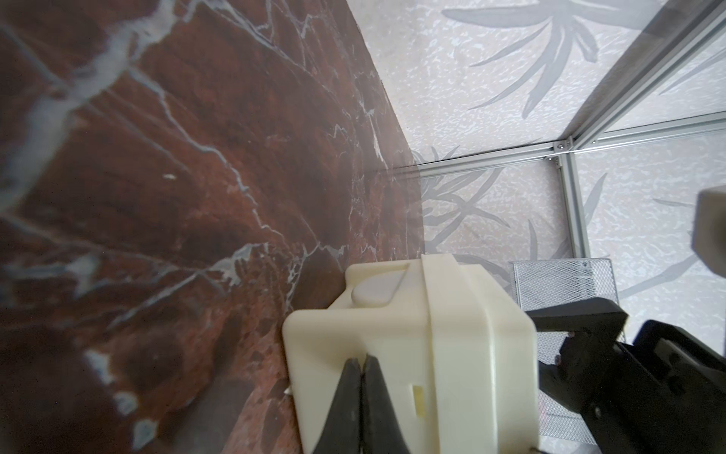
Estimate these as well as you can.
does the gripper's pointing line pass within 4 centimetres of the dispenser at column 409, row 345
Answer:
Yep.
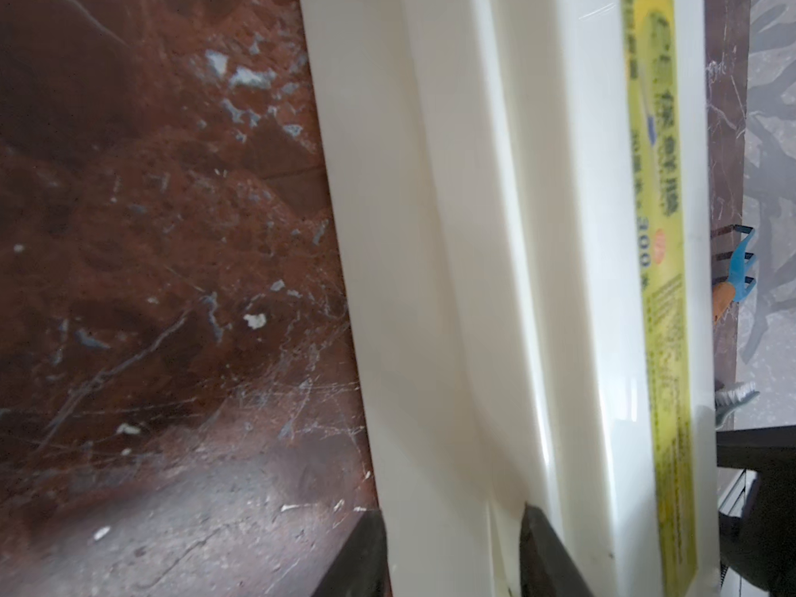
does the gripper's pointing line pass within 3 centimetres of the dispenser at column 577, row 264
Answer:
Nope.
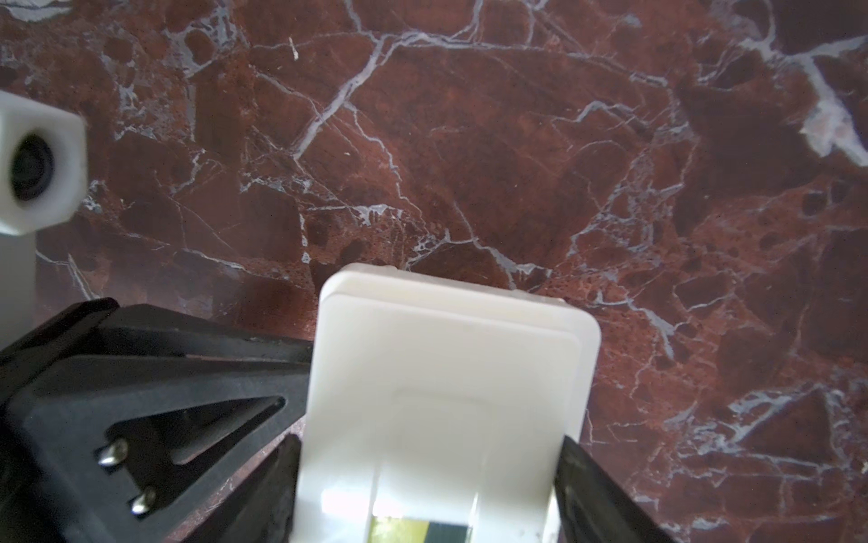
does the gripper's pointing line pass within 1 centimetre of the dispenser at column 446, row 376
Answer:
Nope.
